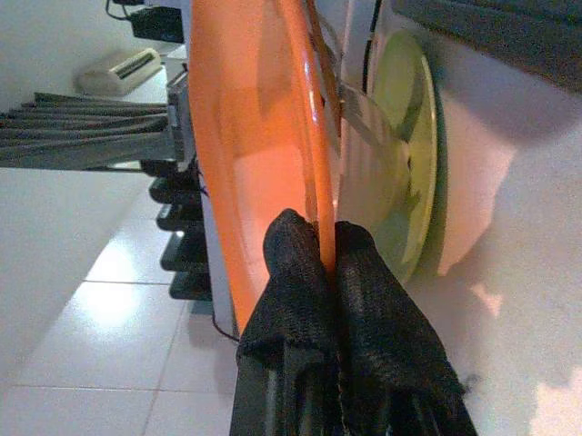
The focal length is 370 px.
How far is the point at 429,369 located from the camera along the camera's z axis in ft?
0.195

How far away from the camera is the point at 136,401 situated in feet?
2.286

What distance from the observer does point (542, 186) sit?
0.482 ft

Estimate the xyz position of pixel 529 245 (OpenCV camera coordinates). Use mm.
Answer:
(100, 8, 153)

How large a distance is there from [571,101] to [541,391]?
11.3 centimetres

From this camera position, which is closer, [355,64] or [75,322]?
[355,64]

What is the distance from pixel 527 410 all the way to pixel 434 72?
0.222 m

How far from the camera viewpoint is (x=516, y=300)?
0.529 ft

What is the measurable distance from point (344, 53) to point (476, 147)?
32.5 centimetres

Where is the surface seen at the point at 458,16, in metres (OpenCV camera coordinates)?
(0.103, -0.132, 0.224)

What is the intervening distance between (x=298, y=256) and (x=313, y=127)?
0.088 ft

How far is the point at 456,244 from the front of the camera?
221mm

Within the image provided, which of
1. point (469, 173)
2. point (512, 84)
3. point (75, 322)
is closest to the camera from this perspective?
point (512, 84)

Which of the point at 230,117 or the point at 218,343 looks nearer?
the point at 230,117

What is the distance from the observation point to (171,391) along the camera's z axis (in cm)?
71.3

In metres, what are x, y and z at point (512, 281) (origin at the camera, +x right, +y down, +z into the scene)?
(0.099, 0.025, 0.165)

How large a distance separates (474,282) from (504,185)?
56 millimetres

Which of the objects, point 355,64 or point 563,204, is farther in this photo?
point 355,64

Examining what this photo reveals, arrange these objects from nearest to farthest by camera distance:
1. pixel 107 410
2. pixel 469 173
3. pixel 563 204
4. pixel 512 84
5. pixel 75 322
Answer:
1. pixel 563 204
2. pixel 512 84
3. pixel 469 173
4. pixel 107 410
5. pixel 75 322

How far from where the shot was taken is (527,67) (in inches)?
6.16

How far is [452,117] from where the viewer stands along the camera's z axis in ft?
0.763

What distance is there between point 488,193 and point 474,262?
3.9 centimetres

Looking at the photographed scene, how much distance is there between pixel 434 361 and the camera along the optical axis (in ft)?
0.200
